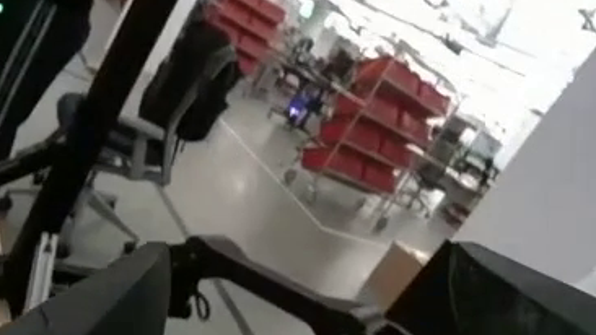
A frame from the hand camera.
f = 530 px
In terms of distance to the camera, between the spot at (x=121, y=239) and the spot at (x=378, y=218) the larger belongs to the spot at (x=378, y=218).
Depth comparison of the spot at (x=21, y=173) and the spot at (x=289, y=161): the farther is the spot at (x=289, y=161).
The camera sees the spot at (x=228, y=334) at a depth of 2.50 m.
Measured from the camera, the spot at (x=144, y=103) is 2.47 m away.
distance from the spot at (x=121, y=239) to the spot at (x=21, y=173) is roughly 2.13 m
